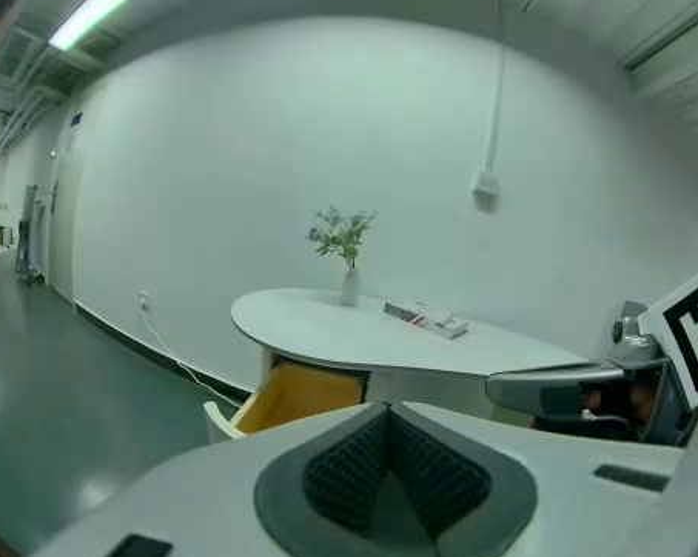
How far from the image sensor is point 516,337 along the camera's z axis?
734 millimetres

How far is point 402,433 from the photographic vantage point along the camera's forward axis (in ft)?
0.267

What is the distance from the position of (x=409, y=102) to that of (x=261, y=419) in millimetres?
1260

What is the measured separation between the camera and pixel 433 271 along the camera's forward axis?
3.033 feet

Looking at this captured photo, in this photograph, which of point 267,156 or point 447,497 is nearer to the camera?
point 447,497

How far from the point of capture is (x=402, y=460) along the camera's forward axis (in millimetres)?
80

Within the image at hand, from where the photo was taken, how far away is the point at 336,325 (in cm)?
58.1

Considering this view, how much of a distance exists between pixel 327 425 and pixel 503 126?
1.243 meters

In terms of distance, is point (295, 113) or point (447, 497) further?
point (295, 113)

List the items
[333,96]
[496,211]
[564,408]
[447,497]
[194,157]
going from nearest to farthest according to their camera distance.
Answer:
[447,497] → [564,408] → [496,211] → [333,96] → [194,157]

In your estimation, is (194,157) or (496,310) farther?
(194,157)

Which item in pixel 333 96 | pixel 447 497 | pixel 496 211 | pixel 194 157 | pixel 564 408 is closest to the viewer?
pixel 447 497

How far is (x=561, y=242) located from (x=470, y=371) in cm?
87.9

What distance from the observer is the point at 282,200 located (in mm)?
1033

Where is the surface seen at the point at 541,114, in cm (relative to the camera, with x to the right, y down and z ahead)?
(87.3, -80.8, 75.3)

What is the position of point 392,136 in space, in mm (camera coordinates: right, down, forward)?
(170, -618, 911)

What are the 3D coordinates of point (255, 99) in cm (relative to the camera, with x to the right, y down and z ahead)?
(-50.2, -91.4, 101.9)

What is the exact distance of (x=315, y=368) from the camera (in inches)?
22.53

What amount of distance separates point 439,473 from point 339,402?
56.5cm

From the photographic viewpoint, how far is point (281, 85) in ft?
3.234

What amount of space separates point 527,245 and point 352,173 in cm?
82.7

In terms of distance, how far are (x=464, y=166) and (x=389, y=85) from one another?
0.517 meters

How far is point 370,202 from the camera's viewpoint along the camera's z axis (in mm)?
956
